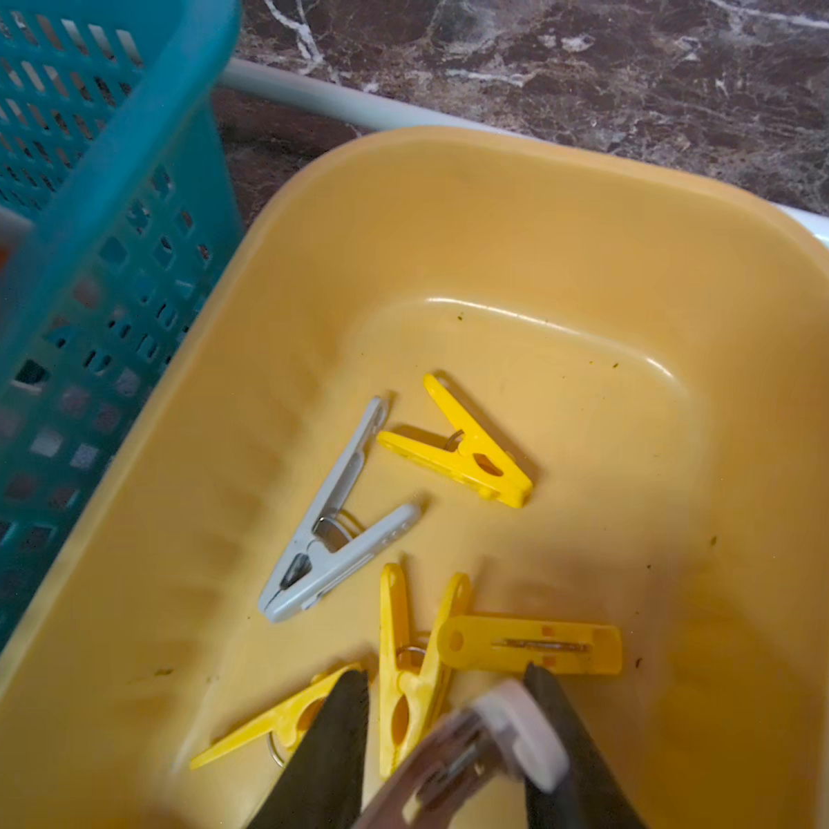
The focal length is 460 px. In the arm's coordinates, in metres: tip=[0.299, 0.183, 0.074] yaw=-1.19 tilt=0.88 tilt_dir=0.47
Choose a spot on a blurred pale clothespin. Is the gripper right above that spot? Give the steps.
Blurred pale clothespin: pixel (515, 725)
Going straight down, the gripper lands at: (457, 677)
Error right in the image ≈ 0.014 m
Error up in the image ≈ -0.003 m
Image right, in the arm's axes = (cos(yaw), sin(yaw)) = (cos(-1.19), sin(-1.19)) = (0.372, -0.928)
Image up, in the arm's axes = (-sin(yaw), cos(yaw)) = (0.928, 0.372)
Move = error right × image right + error up × image up = 0.014 × (0.372, -0.928) + (-0.003) × (0.928, 0.372) = (0.002, -0.014) m
New position = tip + move = (0.299, 0.183) + (0.002, -0.014) = (0.301, 0.169) m
Length of the move = √(0.002² + (-0.014)²) = 0.014 m
Lined up (within 0.02 m)? 0.014 < 0.02, so yes
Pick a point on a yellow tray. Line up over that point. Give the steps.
Yellow tray: pixel (716, 288)
Going straight down, the gripper lands at: (457, 677)
Error right in the image ≈ 0.080 m
Error up in the image ≈ 0.100 m
Image right, in the arm's axes = (cos(yaw), sin(yaw)) = (cos(-1.19), sin(-1.19)) = (0.372, -0.928)
Image up, in the arm's axes = (-sin(yaw), cos(yaw)) = (0.928, 0.372)
Move = error right × image right + error up × image up = 0.080 × (0.372, -0.928) + 0.100 × (0.928, 0.372) = (0.123, -0.037) m
New position = tip + move = (0.299, 0.183) + (0.123, -0.037) = (0.422, 0.146) m
Length of the move = √(0.123² + (-0.037)²) = 0.128 m
Lined up before the move (within 0.02 m)? 0.128 ≥ 0.02, so no
